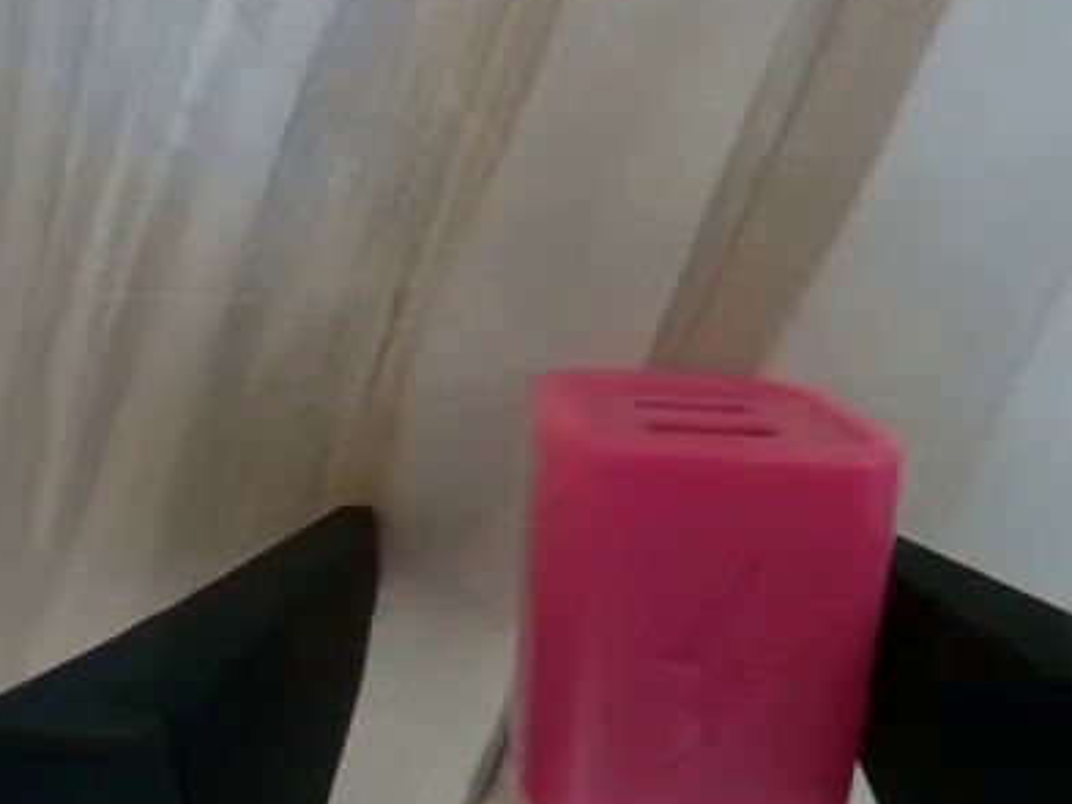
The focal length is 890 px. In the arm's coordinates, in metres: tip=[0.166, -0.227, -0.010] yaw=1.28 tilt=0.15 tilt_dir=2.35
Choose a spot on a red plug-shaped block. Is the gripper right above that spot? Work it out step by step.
Red plug-shaped block: at (706, 611)
Going straight down, the gripper lands at: (591, 548)
Gap right in the picture ≈ 0.006 m
Gap up in the picture ≈ 0.006 m, ignoring height (the point only appears below the landing spot because of the viewpoint)
Picture right, in the arm's axes = (cos(yaw), sin(yaw)) = (cos(1.28), sin(1.28)) = (0.287, 0.958)
Picture up, in the arm's axes = (-sin(yaw), cos(yaw)) = (-0.958, 0.287)
Move = gap right * picture right + gap up * picture up = 0.006 * (0.287, 0.958) + 0.006 * (-0.958, 0.287) = (-0.004, 0.007) m
New position = tip + move = (0.166, -0.227) + (-0.004, 0.007) = (0.162, -0.220) m
Distance to move = sqrt((-0.004)^2 + 0.007^2) = 0.008 m
Lined up (within 0.02 m)? 0.008 < 0.02, so yes
